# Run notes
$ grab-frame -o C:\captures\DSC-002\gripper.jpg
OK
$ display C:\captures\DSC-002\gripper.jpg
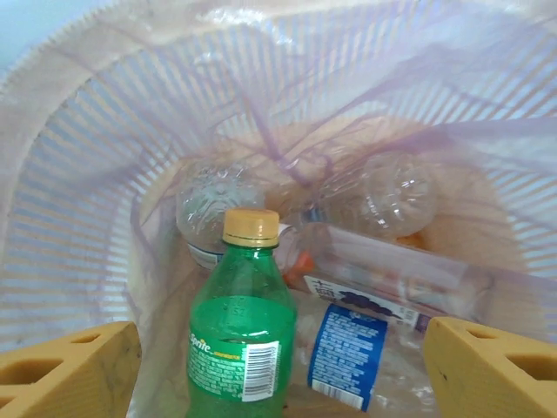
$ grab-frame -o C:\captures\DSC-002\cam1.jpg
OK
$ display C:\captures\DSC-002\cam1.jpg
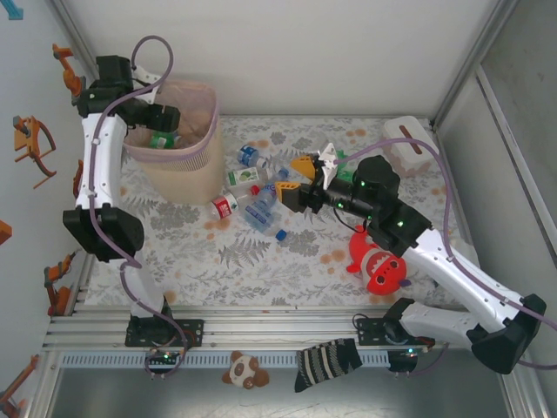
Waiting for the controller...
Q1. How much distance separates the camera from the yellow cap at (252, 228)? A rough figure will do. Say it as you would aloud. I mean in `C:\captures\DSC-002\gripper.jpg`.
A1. eighteen centimetres

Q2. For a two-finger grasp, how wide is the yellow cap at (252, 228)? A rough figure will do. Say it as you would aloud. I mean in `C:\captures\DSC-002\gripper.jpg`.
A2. two centimetres

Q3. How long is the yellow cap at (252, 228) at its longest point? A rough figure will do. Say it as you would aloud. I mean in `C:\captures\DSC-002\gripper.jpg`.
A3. three centimetres

